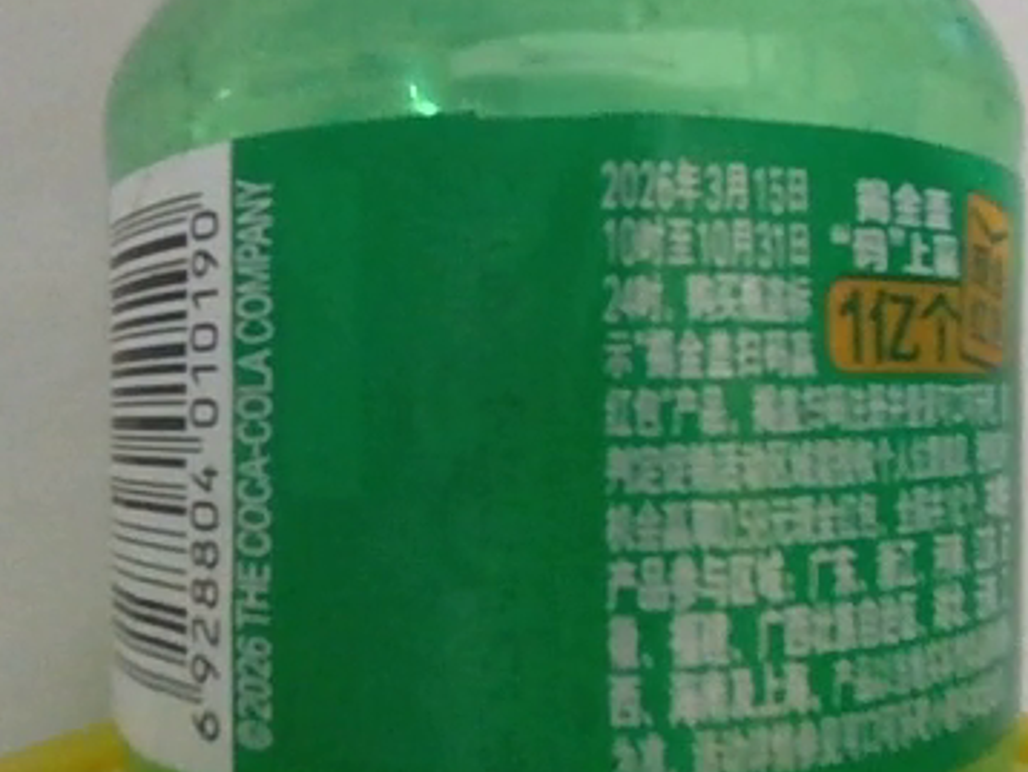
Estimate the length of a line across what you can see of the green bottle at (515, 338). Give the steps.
Physical size ≈ 5.5 cm
Opposite edges: (113, 338), (1017, 338)
Size in the image = 1017 - 113 = 904 px
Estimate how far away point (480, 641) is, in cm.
5.5
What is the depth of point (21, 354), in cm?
10.8
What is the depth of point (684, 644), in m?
0.056
